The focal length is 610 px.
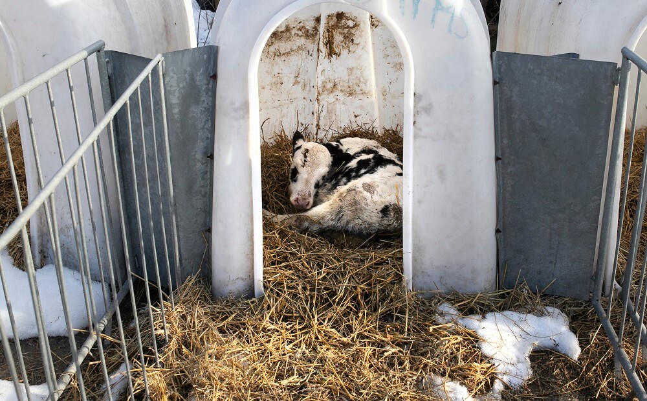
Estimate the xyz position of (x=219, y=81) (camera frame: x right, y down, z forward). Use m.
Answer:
(-0.61, -0.69, 3.52)

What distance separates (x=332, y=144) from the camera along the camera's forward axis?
5.25 metres

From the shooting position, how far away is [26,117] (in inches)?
153

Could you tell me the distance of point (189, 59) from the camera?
11.4 feet

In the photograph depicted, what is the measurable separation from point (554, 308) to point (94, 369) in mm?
2727

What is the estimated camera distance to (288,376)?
10.6ft

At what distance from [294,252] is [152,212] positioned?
98 centimetres

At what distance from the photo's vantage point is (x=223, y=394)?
3.03m

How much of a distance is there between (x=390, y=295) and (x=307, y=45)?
3107 mm

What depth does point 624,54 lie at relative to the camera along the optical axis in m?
3.30

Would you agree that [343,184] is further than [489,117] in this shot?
Yes

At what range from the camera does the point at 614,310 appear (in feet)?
12.2

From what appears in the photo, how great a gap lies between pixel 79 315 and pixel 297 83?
124 inches

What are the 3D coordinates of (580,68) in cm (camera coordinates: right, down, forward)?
(145, -74, 342)

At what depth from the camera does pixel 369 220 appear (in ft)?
14.4

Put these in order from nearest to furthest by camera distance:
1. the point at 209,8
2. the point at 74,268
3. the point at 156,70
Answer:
the point at 156,70, the point at 74,268, the point at 209,8

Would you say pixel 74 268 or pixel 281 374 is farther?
pixel 74 268

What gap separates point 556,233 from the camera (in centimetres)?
372

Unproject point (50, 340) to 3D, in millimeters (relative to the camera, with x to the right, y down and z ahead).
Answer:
(-1660, 851, 3693)

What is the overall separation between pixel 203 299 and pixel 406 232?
4.33 feet

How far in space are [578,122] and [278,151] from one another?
2.84 metres

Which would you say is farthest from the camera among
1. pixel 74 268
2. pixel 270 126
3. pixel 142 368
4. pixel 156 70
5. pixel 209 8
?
pixel 209 8

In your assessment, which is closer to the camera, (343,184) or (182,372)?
(182,372)
